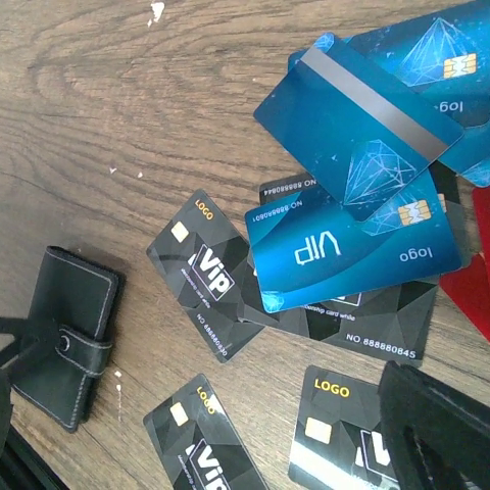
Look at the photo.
- Because of the card holder at (78, 291), which side of the frame is the risky lane, left or right?
A. left
B. right
- A
- If the camera swivels sideways, in which direction, right or left, is the card holder at (78, 291) lost before it is ever centred?
A. right
B. left
- A
- If objects were handed over in order from the top of the image to the bottom, which of the thin dark card at (200, 252) or the black Vip card at (202, 453) would be handed over first?
A. the thin dark card
B. the black Vip card
- A
